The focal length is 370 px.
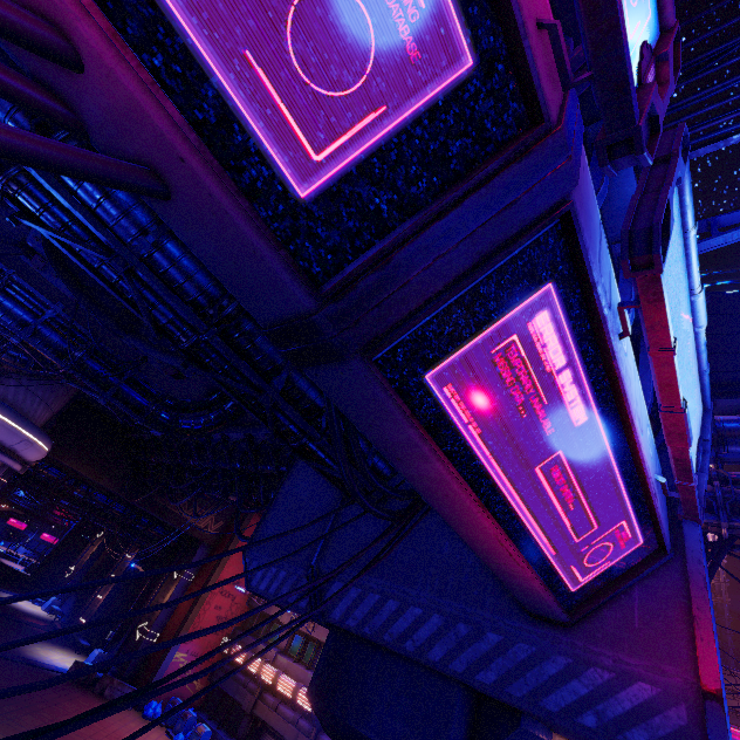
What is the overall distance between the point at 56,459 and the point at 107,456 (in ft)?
8.73

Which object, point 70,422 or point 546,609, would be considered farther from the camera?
point 70,422

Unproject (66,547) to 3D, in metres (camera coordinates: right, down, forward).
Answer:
(-35.50, 20.73, 43.67)

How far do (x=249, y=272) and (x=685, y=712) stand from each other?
5823 mm

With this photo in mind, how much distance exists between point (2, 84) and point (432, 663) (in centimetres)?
738

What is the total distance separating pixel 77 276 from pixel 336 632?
10.7m

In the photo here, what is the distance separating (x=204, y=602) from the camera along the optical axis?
2571 cm

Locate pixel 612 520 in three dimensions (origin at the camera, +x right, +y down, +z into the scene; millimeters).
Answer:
(2506, 1553, 3873)

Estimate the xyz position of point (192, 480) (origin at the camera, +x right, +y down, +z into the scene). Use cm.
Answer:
(-905, 565, 1908)

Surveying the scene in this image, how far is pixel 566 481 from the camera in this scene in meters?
3.33

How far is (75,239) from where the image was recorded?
4.30 metres

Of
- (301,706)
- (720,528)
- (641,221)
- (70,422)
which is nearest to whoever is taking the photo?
(641,221)

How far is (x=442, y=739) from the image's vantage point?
17.1 feet

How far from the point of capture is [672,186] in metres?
2.45

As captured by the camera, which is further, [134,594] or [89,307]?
[134,594]

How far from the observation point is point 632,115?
70.9 inches

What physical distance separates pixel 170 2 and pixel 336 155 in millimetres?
744

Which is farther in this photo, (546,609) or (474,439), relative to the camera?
(546,609)

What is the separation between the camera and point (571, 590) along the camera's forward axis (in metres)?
4.32

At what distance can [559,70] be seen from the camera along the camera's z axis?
1.85m

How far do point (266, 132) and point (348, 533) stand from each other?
7.17 metres

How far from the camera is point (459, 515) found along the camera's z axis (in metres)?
3.24

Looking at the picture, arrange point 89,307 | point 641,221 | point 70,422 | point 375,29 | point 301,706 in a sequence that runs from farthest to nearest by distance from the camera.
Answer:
point 70,422
point 301,706
point 89,307
point 641,221
point 375,29
